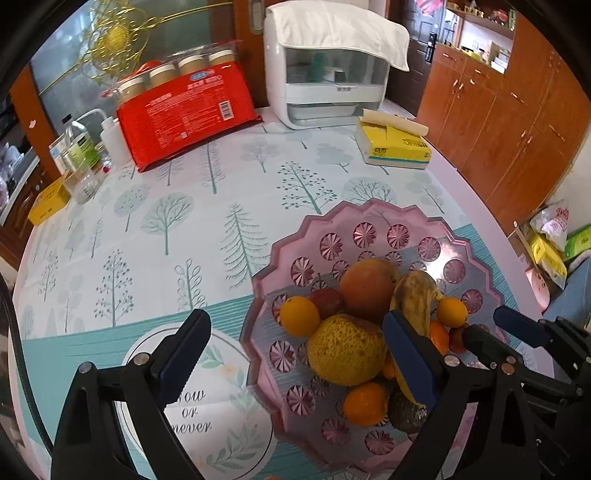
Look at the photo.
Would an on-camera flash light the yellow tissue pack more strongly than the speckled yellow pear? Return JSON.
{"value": "no"}
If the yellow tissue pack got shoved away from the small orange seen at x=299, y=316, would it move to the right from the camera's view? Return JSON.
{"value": "yes"}
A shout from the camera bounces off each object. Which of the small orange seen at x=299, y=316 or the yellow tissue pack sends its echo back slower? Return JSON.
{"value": "the yellow tissue pack"}
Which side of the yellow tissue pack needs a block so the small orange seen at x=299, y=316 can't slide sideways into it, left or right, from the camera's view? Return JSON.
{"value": "left"}
